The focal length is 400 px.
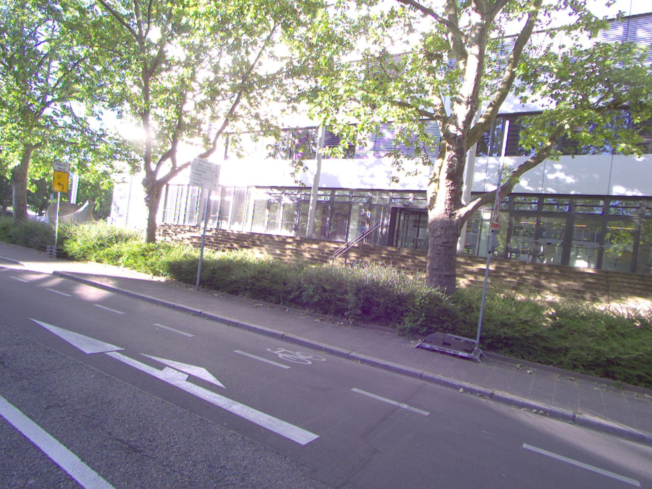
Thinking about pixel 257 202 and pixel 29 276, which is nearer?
pixel 29 276

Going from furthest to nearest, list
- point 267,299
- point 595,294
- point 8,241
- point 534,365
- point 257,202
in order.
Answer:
point 257,202
point 8,241
point 595,294
point 267,299
point 534,365

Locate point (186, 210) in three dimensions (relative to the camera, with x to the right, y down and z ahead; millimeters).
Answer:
(-11056, -2545, 31575)

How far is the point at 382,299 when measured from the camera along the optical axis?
8.65 m

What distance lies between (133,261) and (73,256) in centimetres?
356

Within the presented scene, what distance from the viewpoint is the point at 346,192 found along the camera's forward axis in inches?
1164

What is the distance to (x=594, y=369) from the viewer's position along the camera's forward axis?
676 cm

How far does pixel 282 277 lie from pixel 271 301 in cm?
78

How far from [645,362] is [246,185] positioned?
24.7 metres

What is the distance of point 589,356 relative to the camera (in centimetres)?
684

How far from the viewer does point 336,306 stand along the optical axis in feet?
30.1

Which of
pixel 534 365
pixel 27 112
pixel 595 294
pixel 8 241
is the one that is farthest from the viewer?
pixel 8 241

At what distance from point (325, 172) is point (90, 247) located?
1422 cm

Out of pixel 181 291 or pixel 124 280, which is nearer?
pixel 181 291

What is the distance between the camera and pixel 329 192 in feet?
99.4

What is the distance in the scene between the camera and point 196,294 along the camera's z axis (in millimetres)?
10657

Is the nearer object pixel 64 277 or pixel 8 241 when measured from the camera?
pixel 64 277

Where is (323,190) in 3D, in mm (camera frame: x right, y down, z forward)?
(-148, -3254, 25091)

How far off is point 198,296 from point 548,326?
26.7 ft

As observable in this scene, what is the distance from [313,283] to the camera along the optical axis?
9.75 metres

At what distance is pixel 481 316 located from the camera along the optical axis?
788 cm

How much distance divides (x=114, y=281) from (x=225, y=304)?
384 cm

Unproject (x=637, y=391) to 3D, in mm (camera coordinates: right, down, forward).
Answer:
(4846, 2205, 6311)
